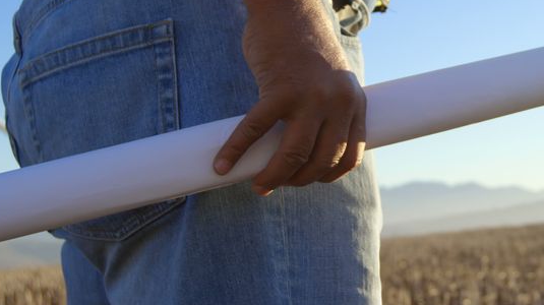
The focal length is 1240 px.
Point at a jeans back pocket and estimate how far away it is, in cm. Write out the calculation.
Pixel: (102, 108)
Edges: (77, 235), (117, 31)
Apparent size = √((117 − 77)² + (235 − 31)²) = 208 px
Real size ≈ 16.0 cm
Distance = focal length × real size ÷ apparent size = 1240 × 16.0 ÷ 208 = 95.4 cm
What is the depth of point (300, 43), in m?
0.898
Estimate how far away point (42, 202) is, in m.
0.932
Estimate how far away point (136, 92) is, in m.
0.946
